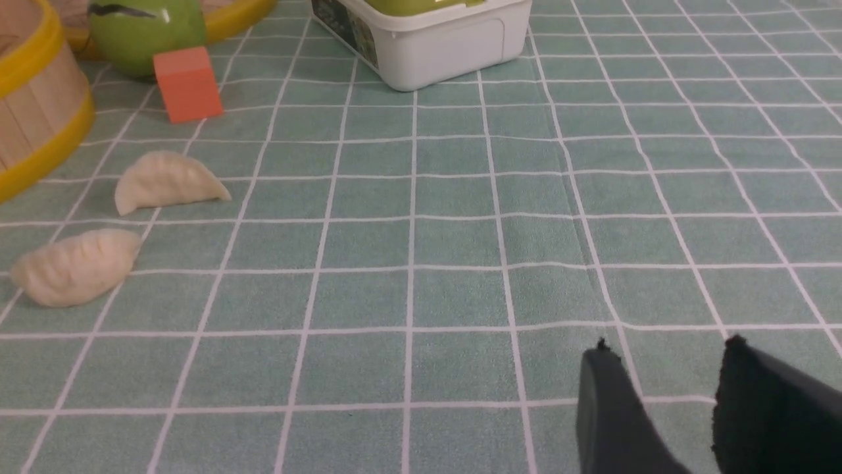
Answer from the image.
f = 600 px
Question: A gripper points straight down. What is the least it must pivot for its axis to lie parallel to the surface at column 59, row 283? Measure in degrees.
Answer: 28°

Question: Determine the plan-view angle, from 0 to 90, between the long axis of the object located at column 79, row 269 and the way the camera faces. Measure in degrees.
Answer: 61°

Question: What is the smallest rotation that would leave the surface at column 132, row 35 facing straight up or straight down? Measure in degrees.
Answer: 78°

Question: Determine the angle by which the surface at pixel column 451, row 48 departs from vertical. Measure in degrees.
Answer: 4°

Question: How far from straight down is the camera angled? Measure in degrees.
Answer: 48°

